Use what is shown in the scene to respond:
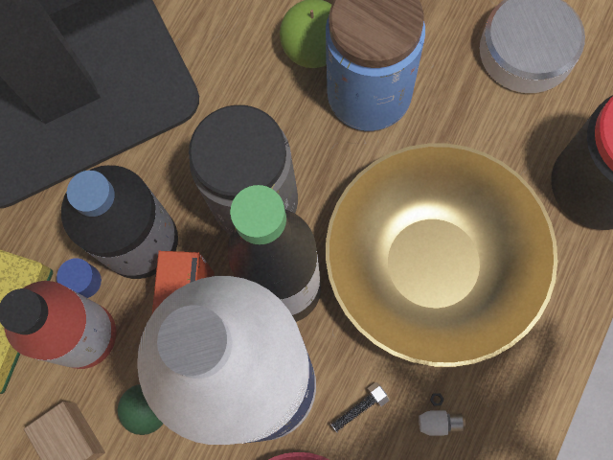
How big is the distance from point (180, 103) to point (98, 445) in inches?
11.88

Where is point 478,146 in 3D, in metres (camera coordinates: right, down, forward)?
(0.151, -0.074, 0.666)

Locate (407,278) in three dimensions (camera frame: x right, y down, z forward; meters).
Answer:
(0.085, 0.041, 0.634)

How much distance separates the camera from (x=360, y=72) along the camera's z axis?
56.5cm

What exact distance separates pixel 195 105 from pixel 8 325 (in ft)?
0.875

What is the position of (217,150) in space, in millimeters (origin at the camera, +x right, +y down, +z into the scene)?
(-63, -57, 539)

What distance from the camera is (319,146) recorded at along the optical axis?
672 mm

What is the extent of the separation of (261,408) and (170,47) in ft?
1.389

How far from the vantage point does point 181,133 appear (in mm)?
681

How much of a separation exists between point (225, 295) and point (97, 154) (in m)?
0.343

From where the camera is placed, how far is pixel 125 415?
0.581 meters

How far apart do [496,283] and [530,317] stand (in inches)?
2.01

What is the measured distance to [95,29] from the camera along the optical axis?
0.701 meters

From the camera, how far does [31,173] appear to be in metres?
0.666

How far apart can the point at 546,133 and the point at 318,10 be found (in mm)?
226

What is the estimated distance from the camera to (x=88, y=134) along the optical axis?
2.210 ft

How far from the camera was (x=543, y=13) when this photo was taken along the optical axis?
2.159ft

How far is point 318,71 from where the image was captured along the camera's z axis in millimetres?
691
